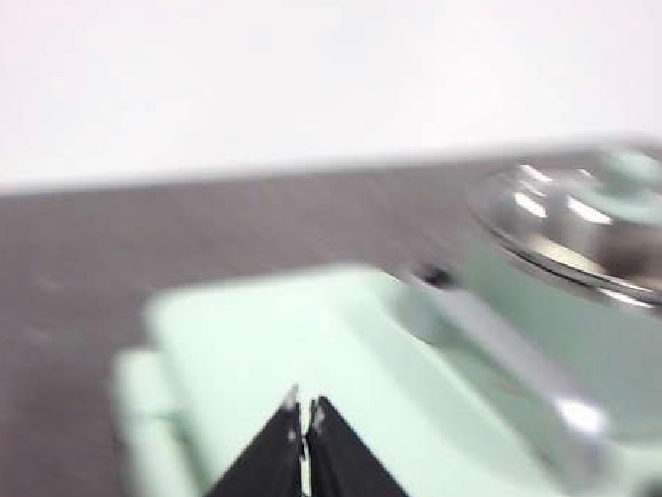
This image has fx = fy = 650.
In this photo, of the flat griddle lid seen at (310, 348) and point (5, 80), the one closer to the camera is the flat griddle lid seen at (310, 348).
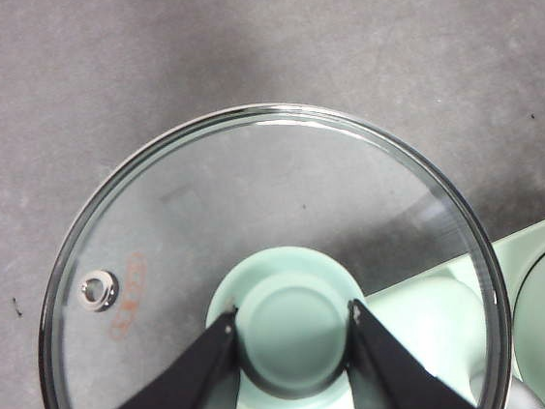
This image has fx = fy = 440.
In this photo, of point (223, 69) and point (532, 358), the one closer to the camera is point (532, 358).
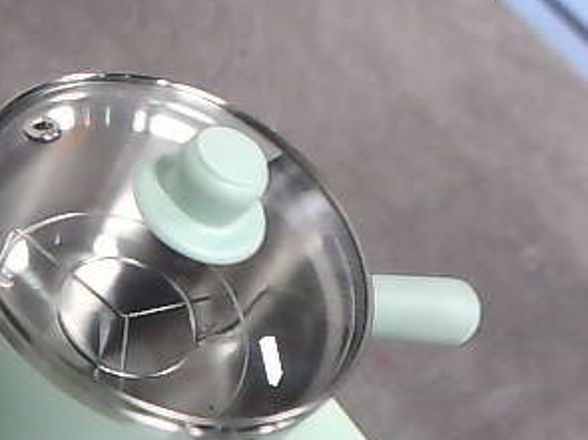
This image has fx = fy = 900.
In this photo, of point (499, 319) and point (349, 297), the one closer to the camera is point (349, 297).
